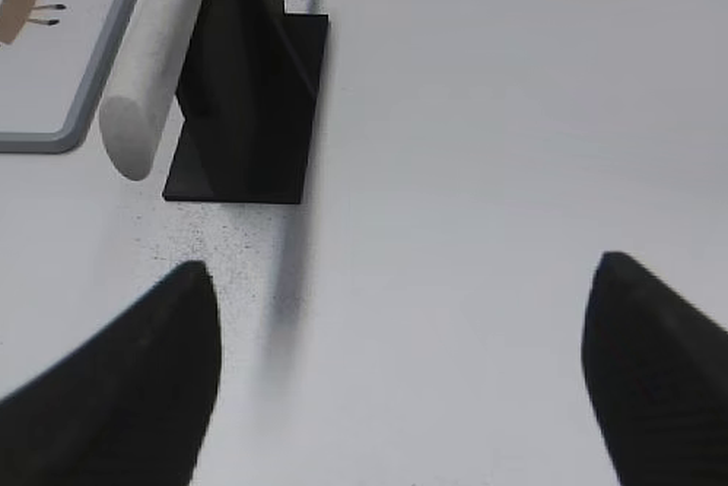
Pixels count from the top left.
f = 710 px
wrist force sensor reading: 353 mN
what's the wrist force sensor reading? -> the wrist force sensor reads 353 mN.
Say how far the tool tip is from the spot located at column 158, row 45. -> Approximately 190 mm
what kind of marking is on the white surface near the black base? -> there's a scatter of tiny dark specks on it.
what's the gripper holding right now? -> nothing, it's empty
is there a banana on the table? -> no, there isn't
